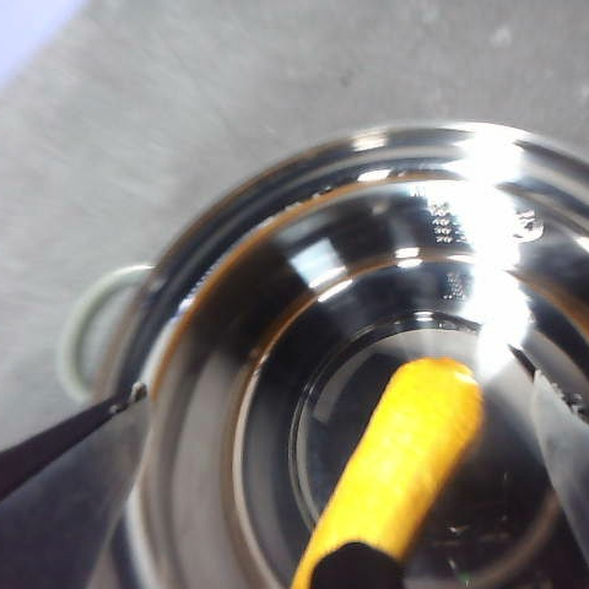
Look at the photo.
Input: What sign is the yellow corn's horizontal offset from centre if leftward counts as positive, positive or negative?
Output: negative
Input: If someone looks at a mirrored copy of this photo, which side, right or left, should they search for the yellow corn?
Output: left
